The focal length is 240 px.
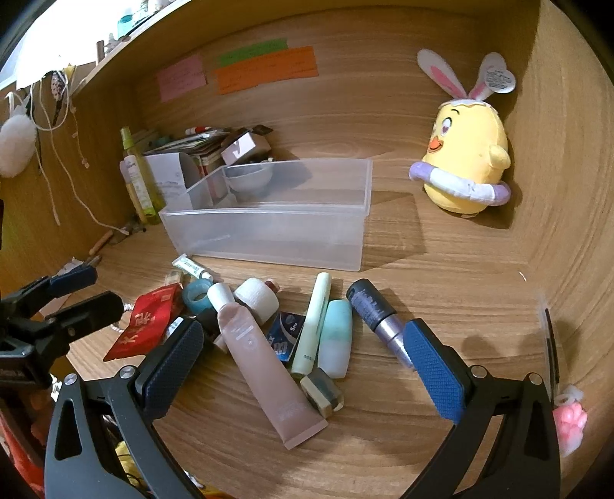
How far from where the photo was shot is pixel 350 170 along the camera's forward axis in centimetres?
32.6

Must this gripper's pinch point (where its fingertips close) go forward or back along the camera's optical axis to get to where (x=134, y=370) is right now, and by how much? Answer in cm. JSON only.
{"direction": "back", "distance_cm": 6.8}

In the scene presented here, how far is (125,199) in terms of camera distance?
0.46 m

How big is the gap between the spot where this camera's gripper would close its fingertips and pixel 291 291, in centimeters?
11.2

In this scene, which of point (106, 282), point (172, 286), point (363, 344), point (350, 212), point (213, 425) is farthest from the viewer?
point (106, 282)

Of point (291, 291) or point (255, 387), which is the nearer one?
point (255, 387)

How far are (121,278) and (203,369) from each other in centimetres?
24.9

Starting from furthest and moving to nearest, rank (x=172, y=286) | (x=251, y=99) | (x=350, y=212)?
(x=251, y=99)
(x=172, y=286)
(x=350, y=212)

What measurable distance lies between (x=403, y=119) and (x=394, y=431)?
44.5 cm

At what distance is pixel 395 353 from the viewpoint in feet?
0.52

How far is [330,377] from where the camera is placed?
0.15m

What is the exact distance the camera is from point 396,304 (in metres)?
0.21

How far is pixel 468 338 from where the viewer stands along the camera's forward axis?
0.524 feet

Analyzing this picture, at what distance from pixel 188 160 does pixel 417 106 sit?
420mm

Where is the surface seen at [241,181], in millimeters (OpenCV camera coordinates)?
(-108, -129, 395)

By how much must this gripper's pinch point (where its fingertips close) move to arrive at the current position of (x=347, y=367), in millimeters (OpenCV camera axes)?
(34, 51, 37)

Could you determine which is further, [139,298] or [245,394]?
[139,298]

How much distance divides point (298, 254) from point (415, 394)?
17.9cm

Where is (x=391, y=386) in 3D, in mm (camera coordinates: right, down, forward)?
(66, 97, 147)

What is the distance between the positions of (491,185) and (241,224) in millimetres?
308

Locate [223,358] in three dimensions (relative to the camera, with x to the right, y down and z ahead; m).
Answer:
(-0.069, 0.091, 0.185)

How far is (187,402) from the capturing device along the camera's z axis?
0.15 m

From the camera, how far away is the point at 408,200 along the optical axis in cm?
35.6

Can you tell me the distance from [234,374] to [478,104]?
1.380 ft

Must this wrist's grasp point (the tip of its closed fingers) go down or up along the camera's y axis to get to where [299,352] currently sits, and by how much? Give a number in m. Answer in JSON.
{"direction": "down", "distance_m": 0.037}

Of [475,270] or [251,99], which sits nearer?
[475,270]

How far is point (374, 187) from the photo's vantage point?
1.324 feet
